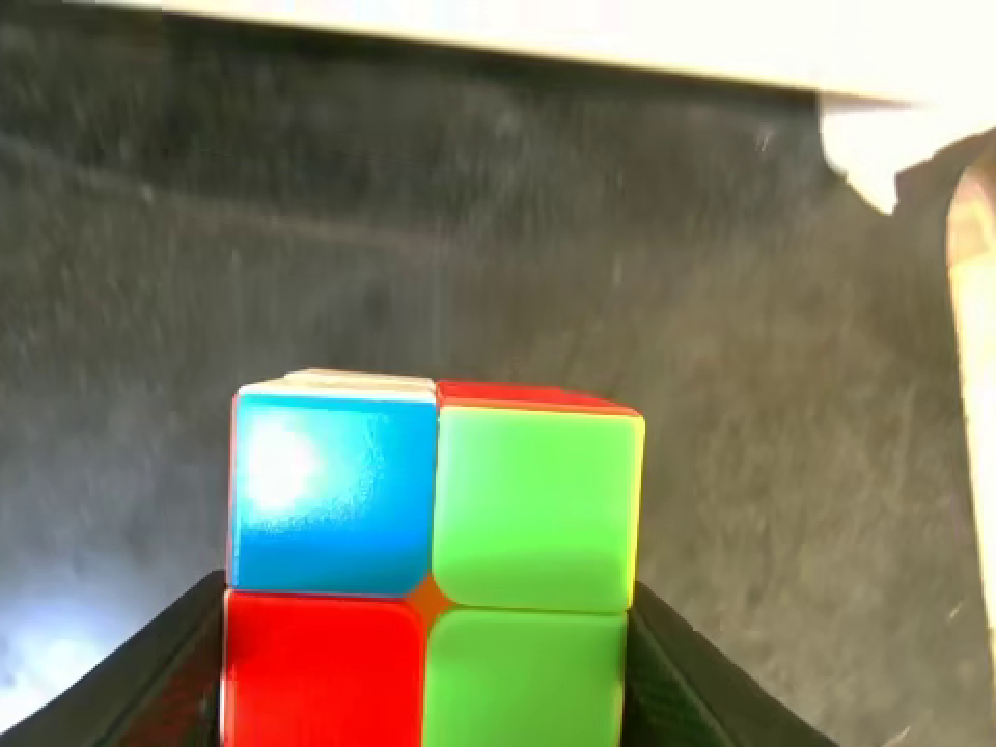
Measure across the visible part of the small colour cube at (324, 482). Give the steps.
Real size ~ 2.3 cm
Edges: (231, 478), (430, 488)
Apparent size = sqrt((430 - 231)**2 + (488 - 478)**2) = 199 px
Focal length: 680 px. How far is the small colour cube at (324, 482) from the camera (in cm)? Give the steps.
Distance from the camera = focal length * real size / apparent size = 680 * 2.3 / 199 = 7.9 cm
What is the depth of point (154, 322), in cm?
24.9
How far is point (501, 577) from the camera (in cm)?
8.0
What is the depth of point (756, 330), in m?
0.292
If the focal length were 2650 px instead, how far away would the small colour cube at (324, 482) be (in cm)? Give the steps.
Distance from the camera = focal length * real size / apparent size = 2650 * 2.3 / 199 = 30.6 cm
